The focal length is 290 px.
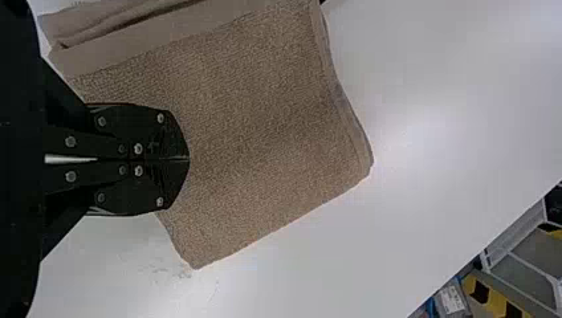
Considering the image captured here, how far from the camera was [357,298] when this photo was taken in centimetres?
36.7

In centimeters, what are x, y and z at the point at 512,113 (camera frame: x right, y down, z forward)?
(29.8, -5.8, 37.4)

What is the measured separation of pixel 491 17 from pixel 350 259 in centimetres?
31.6

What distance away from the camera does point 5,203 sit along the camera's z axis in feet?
0.284

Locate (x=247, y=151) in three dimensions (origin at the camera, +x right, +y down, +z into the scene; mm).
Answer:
(-29, -5, 224)

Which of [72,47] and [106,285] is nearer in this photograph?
[72,47]

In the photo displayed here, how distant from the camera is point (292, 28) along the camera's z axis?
0.209 meters

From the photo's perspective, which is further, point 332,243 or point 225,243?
point 332,243

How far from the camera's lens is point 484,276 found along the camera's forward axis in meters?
1.846

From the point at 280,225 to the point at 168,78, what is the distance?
14.4 centimetres

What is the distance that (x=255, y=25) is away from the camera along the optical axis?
0.201 metres

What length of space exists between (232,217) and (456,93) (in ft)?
0.942

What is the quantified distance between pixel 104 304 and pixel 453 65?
0.423 metres

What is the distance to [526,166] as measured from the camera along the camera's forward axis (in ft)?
1.368

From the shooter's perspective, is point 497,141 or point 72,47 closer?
point 72,47

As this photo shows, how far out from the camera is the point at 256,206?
0.232 m

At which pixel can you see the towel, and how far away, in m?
(265,133), 0.227 m

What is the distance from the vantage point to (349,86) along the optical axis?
278 mm
